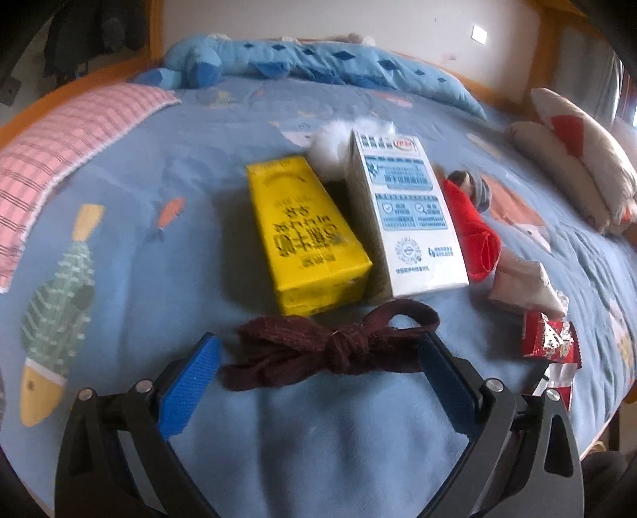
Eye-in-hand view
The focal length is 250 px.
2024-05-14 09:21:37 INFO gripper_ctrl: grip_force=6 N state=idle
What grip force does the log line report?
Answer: 6 N
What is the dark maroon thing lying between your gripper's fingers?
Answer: A fabric bow
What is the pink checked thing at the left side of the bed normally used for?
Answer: It is a pillow, used for resting your head on while lying down.
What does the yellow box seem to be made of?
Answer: It seems to be made of thin cardboard.
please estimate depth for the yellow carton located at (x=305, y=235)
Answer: 131 mm.
